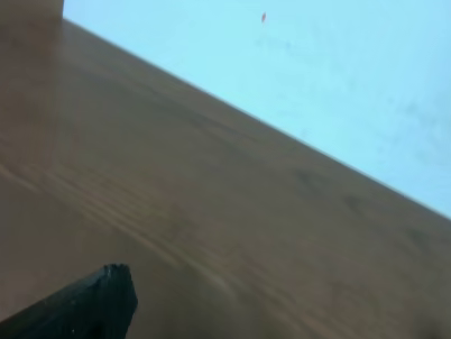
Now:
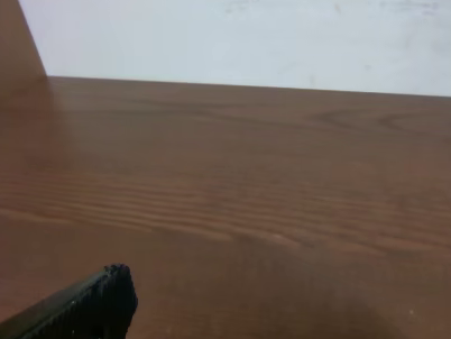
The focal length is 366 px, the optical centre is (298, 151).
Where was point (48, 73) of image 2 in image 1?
[64, 16]
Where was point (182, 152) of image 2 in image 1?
[164, 157]
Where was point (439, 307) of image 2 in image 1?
out of view
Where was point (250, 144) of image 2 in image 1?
[228, 175]
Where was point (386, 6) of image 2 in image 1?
[393, 105]
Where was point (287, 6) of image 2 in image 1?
[311, 65]
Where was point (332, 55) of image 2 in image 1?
[331, 123]
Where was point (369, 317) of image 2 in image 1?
out of view
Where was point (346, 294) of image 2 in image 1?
out of view
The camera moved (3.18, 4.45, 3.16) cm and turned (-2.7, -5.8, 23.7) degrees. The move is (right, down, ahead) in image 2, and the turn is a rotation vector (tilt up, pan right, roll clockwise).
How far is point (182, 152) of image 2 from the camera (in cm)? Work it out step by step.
In image 1: (164, 157)
Lens distortion: small
Without the rotation = (164, 157) rotated by (2.7, 5.8, -23.7) degrees = (214, 185)
Shift in y = 185 - 152 = 33 px
Pixels from centre = 185 - 151 = 34 px
Depth = (focal length * move down - pixels from centre * move ahead) / shift = (366 * 4.45 - 34 * 3.16) / 33 = (1628.7 - 107.44) / 33 = 1521.26 / 33 = 46.1 cm
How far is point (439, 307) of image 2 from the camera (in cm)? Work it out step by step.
In image 1: out of view, so can't triangulate
Depth by eye ~ 27.3 cm
